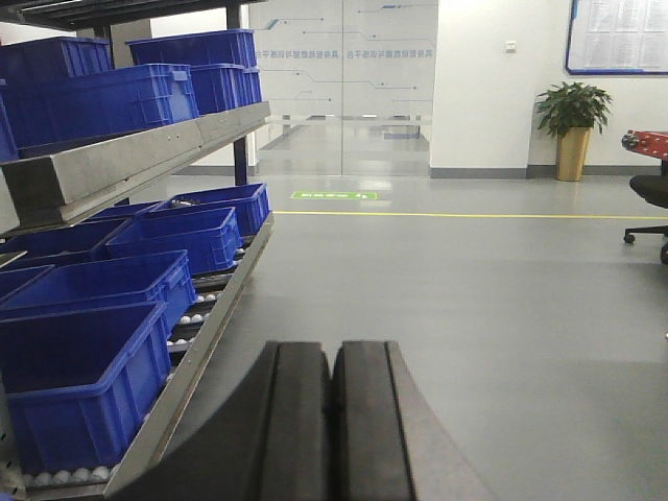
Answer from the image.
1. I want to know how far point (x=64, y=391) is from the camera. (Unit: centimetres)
84.8
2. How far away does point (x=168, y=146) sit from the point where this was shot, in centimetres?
114.0
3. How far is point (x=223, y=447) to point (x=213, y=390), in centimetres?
174.3
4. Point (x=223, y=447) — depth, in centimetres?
8.4
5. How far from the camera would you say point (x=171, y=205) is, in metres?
2.382
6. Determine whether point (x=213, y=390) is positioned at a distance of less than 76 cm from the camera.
no
